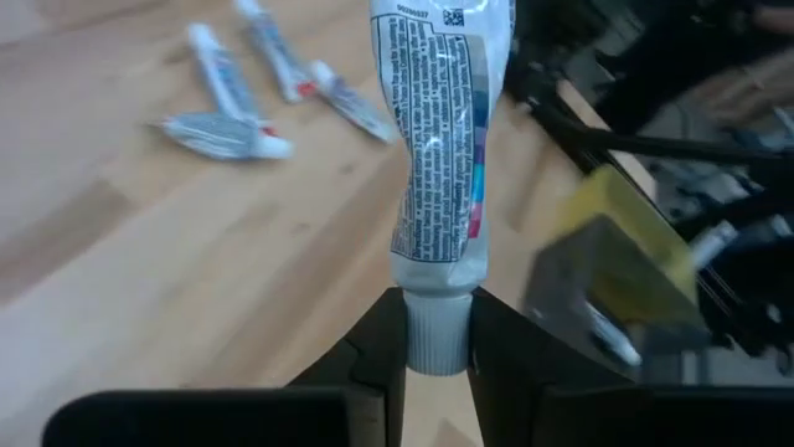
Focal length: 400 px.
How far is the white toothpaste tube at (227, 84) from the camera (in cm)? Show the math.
Real size ≈ 12.4 cm
Edge pixels: (189, 27), (275, 157)
Size in pixels = sqrt((275 - 189)^2 + (157 - 27)^2) = 156 px
Distance from the camera = focal length * real size / size in pixels = 400 * 12.4 / 156 = 31.8 cm
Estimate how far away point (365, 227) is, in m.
0.350
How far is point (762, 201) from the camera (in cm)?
52.5
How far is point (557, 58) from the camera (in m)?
0.548
